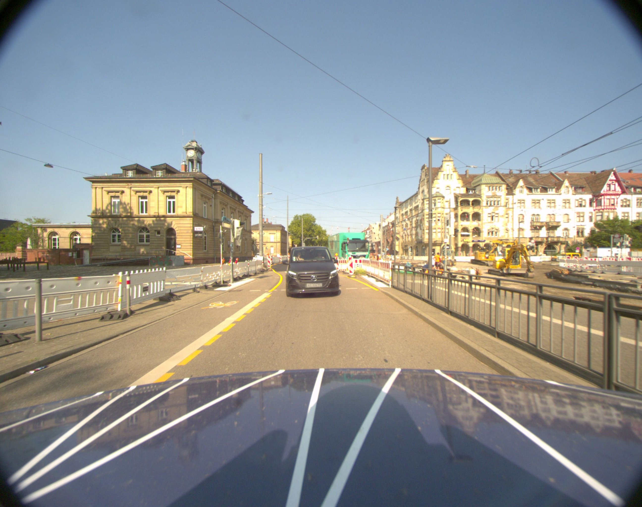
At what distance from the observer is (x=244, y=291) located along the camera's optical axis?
10279 mm

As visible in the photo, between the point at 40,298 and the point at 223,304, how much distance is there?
12.9 feet

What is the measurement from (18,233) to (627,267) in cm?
10031

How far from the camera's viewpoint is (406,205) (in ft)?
235

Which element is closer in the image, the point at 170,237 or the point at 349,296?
the point at 349,296

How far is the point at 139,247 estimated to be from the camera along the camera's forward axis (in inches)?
1053

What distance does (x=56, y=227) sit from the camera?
32.3 meters

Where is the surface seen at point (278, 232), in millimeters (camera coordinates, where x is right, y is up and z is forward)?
(-14680, 7649, 74616)

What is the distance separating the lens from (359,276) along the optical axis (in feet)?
48.2

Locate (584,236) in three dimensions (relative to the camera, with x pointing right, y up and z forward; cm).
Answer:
(5984, 447, 5134)

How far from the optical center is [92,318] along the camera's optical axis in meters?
5.38

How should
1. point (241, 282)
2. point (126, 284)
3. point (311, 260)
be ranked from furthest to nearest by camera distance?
point (241, 282) → point (311, 260) → point (126, 284)

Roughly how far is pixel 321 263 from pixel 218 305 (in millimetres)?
3966

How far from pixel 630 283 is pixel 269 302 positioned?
59.7 feet

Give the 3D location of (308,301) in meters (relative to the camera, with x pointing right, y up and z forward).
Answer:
(-0.47, -1.58, 7.86)

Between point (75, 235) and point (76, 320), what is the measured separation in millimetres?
41328

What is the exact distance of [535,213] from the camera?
53911 millimetres

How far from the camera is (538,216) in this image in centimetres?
5416

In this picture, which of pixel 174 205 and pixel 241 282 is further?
pixel 174 205

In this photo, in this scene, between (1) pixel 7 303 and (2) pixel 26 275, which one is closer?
(1) pixel 7 303

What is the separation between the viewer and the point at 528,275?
17.0 metres

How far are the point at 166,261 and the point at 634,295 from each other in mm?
35393

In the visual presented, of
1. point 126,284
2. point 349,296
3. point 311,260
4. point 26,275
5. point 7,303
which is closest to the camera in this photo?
point 7,303
